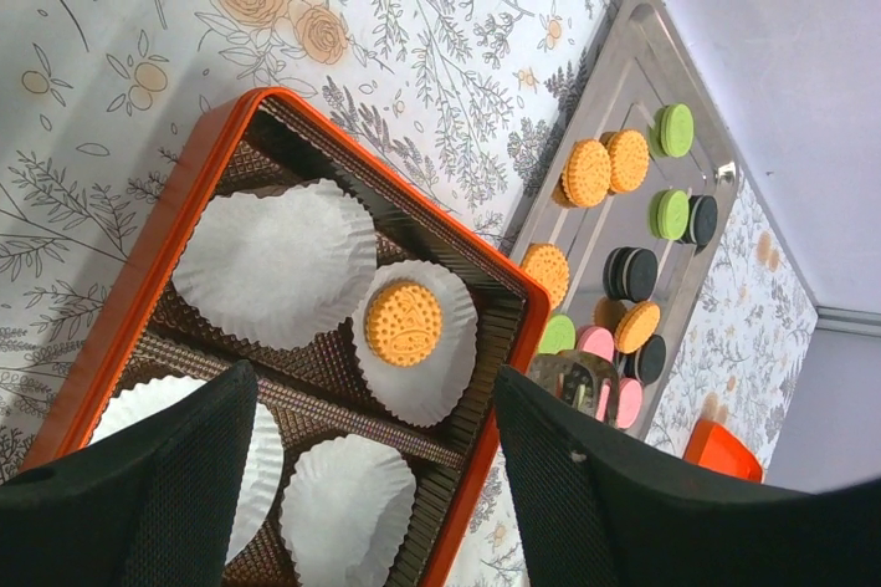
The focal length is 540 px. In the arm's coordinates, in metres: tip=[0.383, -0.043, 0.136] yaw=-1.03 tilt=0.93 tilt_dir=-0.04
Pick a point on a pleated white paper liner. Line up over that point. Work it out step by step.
Pleated white paper liner: at (277, 264)
Going straight down, the gripper lands at: (229, 318)
Error right in the image ≈ 0.029 m
Error up in the image ≈ 0.022 m
Image right, in the arm's axes = (cos(yaw), sin(yaw)) = (cos(-1.03), sin(-1.03)) = (0.515, -0.857)
Image up, in the arm's axes = (-sin(yaw), cos(yaw)) = (0.857, 0.515)
Move = error right · image right + error up · image up = 0.029 · (0.515, -0.857) + 0.022 · (0.857, 0.515) = (0.034, -0.014) m
New position = tip + move = (0.383, -0.043) + (0.034, -0.014) = (0.417, -0.057) m
Length of the move = √(0.034² + (-0.014)²) = 0.037 m
Lined up already (within 0.02 m)? 0.037 ≥ 0.02, so no
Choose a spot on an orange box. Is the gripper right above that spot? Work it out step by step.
Orange box: at (266, 142)
Going straight down, the gripper lands at: (229, 318)
Error right in the image ≈ 0.017 m
Error up in the image ≈ 0.076 m
Image right, in the arm's axes = (cos(yaw), sin(yaw)) = (cos(-1.03), sin(-1.03)) = (0.515, -0.857)
Image up, in the arm's axes = (-sin(yaw), cos(yaw)) = (0.857, 0.515)
Move = error right · image right + error up · image up = 0.017 · (0.515, -0.857) + 0.076 · (0.857, 0.515) = (0.074, 0.025) m
New position = tip + move = (0.383, -0.043) + (0.074, 0.025) = (0.457, -0.018) m
Length of the move = √(0.074² + 0.025²) = 0.078 m
Lined up (within 0.02 m)? 0.078 ≥ 0.02, so no
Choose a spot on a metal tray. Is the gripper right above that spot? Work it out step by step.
Metal tray: at (646, 77)
Going straight down, the gripper lands at: (229, 318)
Error right in the image ≈ 0.358 m
Error up in the image ≈ 0.164 m
Image right, in the arm's axes = (cos(yaw), sin(yaw)) = (cos(-1.03), sin(-1.03)) = (0.515, -0.857)
Image up, in the arm's axes = (-sin(yaw), cos(yaw)) = (0.857, 0.515)
Move = error right · image right + error up · image up = 0.358 · (0.515, -0.857) + 0.164 · (0.857, 0.515) = (0.325, -0.222) m
New position = tip + move = (0.383, -0.043) + (0.325, -0.222) = (0.708, -0.265) m
Length of the move = √(0.325² + (-0.222)²) = 0.394 m
Lined up (within 0.02 m)? 0.394 ≥ 0.02, so no
